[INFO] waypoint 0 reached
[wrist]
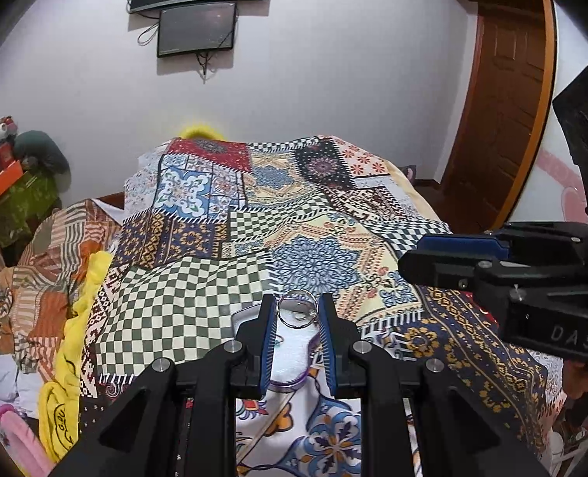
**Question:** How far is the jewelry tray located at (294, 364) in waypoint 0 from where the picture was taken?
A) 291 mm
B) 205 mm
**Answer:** B)

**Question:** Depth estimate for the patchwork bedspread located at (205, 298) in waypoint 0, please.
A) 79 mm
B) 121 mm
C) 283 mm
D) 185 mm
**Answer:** C)

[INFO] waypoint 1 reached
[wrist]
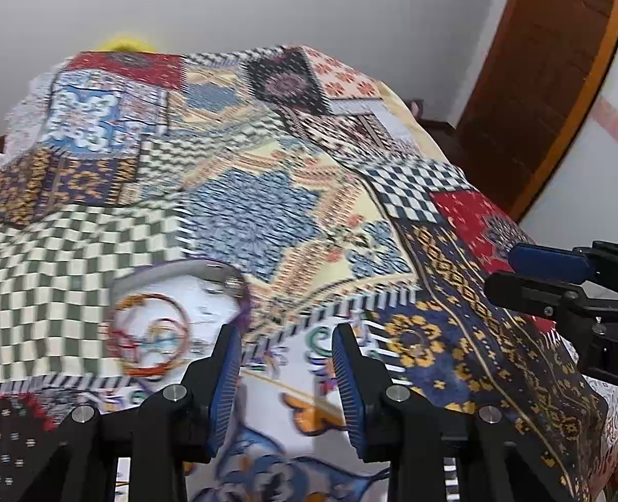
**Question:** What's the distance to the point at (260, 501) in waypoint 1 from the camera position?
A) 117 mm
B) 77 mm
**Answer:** A)

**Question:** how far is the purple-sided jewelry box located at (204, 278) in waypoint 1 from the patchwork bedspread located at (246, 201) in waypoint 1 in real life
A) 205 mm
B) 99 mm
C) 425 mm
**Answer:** B)

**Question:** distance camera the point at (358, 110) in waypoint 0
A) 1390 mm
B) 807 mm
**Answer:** A)

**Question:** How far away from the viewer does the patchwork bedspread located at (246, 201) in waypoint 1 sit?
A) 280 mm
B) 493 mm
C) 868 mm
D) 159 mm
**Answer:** A)

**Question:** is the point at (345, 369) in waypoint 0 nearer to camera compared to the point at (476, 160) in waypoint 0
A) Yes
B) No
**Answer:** A)

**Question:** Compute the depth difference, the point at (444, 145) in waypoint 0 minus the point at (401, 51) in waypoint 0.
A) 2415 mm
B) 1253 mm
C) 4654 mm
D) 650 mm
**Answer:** D)

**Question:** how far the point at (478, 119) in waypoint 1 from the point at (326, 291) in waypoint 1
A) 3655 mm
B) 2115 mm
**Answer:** B)

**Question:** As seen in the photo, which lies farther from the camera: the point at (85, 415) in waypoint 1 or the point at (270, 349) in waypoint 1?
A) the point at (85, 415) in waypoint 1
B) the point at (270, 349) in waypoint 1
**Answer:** B)

